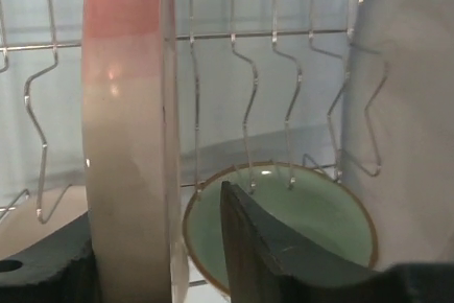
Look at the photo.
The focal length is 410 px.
[request] How far is the single pink-and-cream plate at pixel (128,96) from my fingertips (metres)? A rough figure will do.
[reply] 0.08m.
